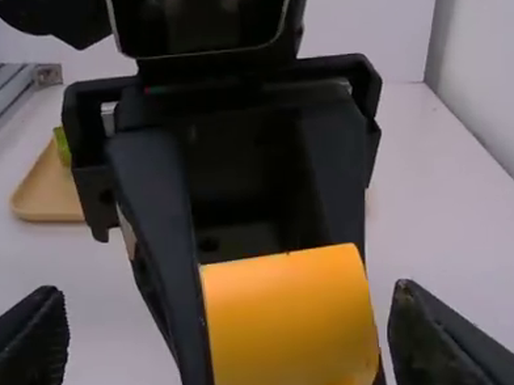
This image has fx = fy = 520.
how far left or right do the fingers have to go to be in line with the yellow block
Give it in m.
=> 0.012 meters right.
